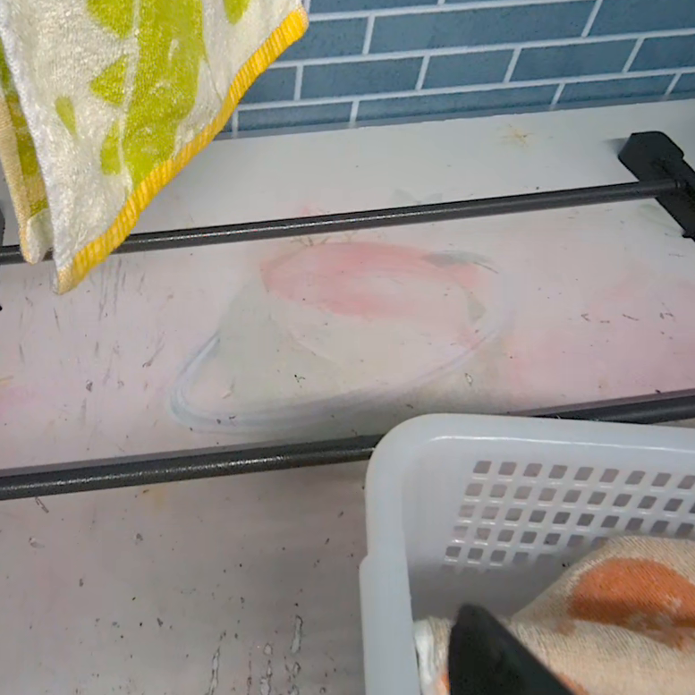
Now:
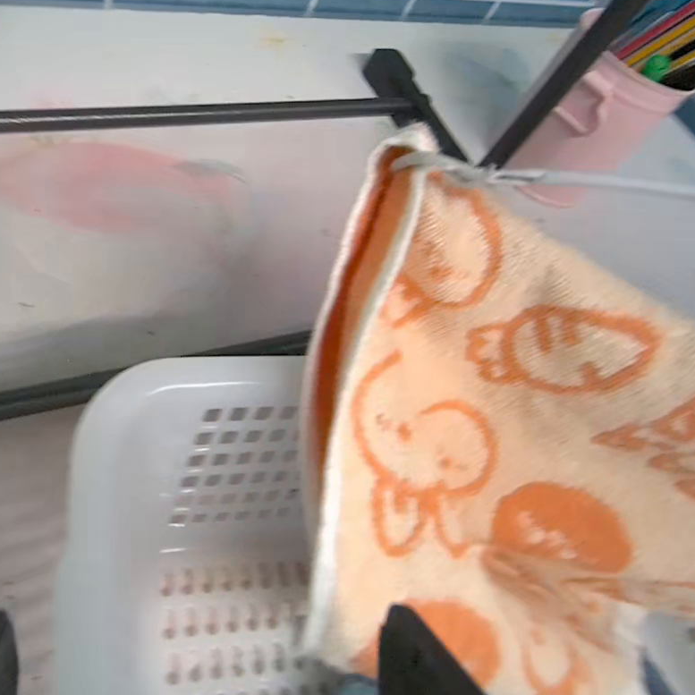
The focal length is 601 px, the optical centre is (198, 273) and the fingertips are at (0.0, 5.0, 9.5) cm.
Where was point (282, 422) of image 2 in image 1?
[550, 481]
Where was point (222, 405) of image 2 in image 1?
[492, 458]
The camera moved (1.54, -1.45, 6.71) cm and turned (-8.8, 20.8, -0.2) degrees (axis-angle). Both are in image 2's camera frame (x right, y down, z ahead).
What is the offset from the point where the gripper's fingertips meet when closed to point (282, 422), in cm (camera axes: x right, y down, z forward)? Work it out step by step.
Match in image 1: (550, 481)
Lens distortion: small, but non-square pixels can throw off triangulation
Depth by eye: about 23.8 cm
Right of the camera: about 3.3 cm
Down from the camera: about 5.5 cm
From the fingertips = (right, down, depth) - fingertips = (3.3, 5.5, 23.8) - (0.0, 5.0, 9.5) = (3.3, 0.5, 14.3) cm
Is that point where the fingertips would close? no
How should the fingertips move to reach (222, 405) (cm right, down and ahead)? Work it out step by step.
Match in image 1: (492, 458)
Lens distortion: small, but non-square pixels can throw off triangulation
Depth by eye: about 22.6 cm
Right of the camera: about 0.9 cm
Down from the camera: about 4.6 cm
From the fingertips = (right, down, depth) - fingertips = (0.9, 4.6, 22.6) - (0.0, 5.0, 9.5) = (0.9, -0.4, 13.1) cm
Is that point where the fingertips would close? no
